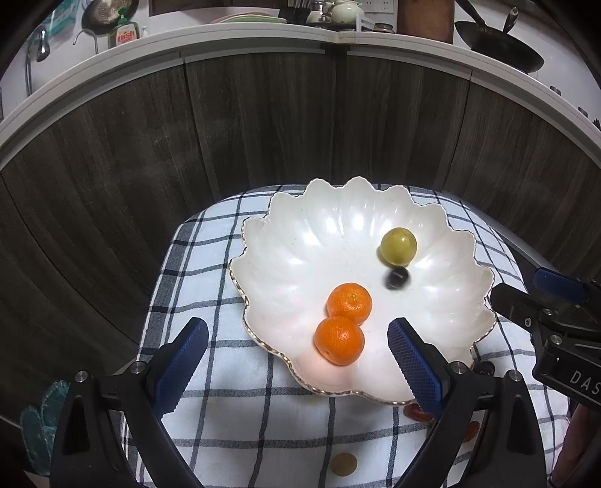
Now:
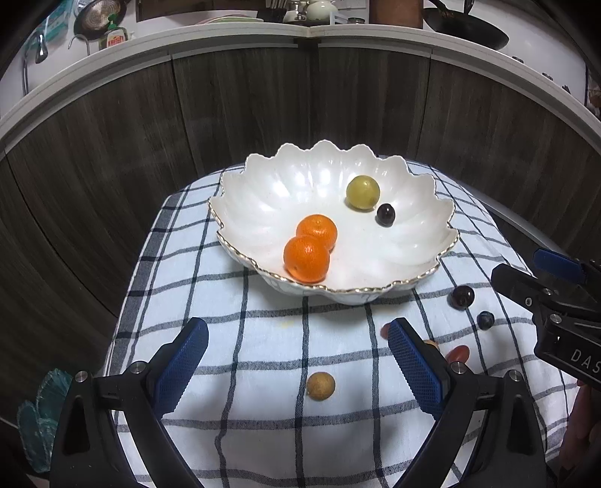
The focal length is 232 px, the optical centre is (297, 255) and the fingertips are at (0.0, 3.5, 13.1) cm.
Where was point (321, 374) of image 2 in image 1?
[345, 455]
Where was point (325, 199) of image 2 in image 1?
[357, 249]
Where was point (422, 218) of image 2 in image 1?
[458, 283]
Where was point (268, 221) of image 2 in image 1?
[294, 277]
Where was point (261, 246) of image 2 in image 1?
[287, 313]
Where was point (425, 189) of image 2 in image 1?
[464, 248]
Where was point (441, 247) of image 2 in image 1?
[478, 331]
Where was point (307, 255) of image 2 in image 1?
[340, 342]
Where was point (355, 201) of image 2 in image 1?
[391, 258]
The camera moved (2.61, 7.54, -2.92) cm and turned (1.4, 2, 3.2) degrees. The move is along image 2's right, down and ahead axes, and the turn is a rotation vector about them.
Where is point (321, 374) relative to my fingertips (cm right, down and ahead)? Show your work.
Match in image 1: (345, 455)
Lens distortion: too large to triangulate
Depth ≈ 15.7 cm
Right of the camera ≈ 1.8 cm
Down from the camera ≈ 8.9 cm
From the fingertips = (right, down, depth) - fingertips = (1.8, 8.9, 15.7) - (0.0, 3.5, 13.1) = (1.8, 5.4, 2.6) cm
Would the fingertips close on that exact spot? no
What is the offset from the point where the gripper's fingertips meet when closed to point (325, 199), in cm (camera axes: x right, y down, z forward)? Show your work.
Match in image 1: (357, 249)
Lens distortion: small
Corrected for the turn = (357, 249) rotated by (-1.4, -2, -3.2) degrees = (348, 252)
Shift in y = 252 - 199 = 53 px
Pixels from centre = 252 - 255 = -3 px
Depth = (focal length * move down - pixels from centre * move ahead) / shift = (232 * 7.54 - (-3) * (-2.92)) / 53 = (1749.28 - 8.76) / 53 = 1740.52 / 53 = 32.8 cm
Right of the camera ≈ 4.0 cm
Down from the camera ≈ -8.2 cm
From the fingertips = (right, down, depth) - fingertips = (4.0, -8.2, 32.8) - (0.0, 3.5, 13.1) = (4.0, -11.7, 19.7) cm
Would the fingertips close on that exact spot? no
